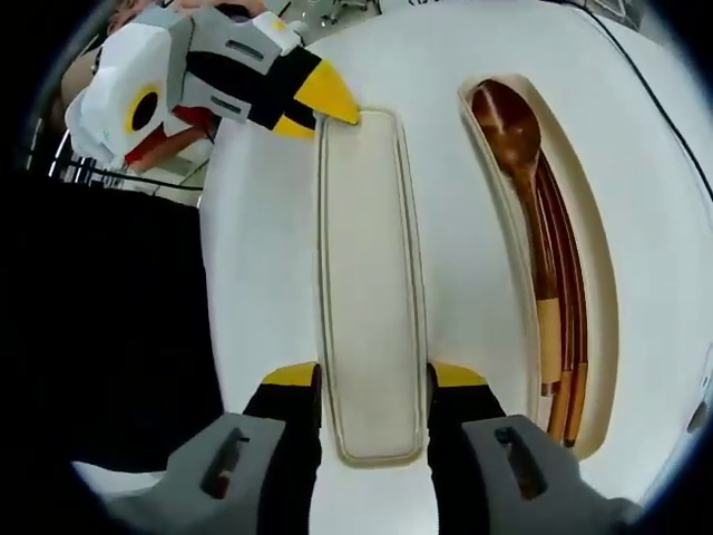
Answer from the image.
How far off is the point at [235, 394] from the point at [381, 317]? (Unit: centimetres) 19.0
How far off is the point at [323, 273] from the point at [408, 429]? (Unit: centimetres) 10.4
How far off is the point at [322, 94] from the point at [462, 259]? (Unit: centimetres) 12.5
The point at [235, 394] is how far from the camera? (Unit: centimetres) 18.5
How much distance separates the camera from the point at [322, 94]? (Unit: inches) 4.4
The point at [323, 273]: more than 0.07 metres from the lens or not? yes
